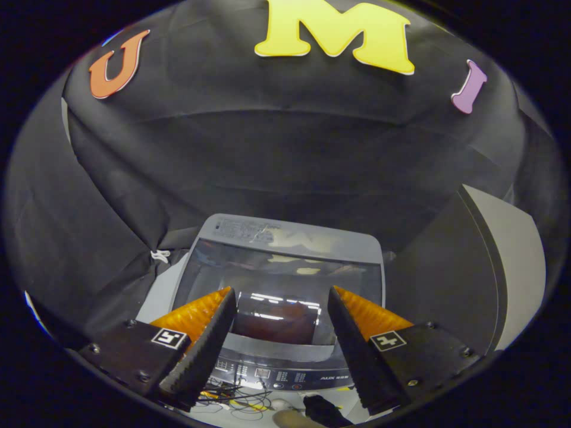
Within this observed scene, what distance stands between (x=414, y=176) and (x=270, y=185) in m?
0.363

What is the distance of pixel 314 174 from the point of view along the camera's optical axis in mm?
416

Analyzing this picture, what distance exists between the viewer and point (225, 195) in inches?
18.47

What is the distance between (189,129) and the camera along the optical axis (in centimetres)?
32.2

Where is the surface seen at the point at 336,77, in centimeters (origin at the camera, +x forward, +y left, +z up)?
(23.0, -8.4, 26.3)

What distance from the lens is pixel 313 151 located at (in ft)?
1.210

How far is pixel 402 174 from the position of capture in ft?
1.285

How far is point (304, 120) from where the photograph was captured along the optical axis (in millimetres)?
311

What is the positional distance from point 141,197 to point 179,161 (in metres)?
0.172

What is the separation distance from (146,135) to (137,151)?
0.058 meters

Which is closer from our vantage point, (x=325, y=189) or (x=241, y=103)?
(x=241, y=103)

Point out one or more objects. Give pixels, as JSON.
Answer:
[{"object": "washer", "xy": [288, 235]}]

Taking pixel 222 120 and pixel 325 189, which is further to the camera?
pixel 325 189

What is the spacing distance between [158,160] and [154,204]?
6.02 inches

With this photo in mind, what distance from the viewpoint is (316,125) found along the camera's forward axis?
0.318 meters

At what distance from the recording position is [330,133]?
1.088 ft

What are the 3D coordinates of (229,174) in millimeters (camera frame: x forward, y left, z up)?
(424, 129, 105)

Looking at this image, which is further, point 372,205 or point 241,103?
point 372,205
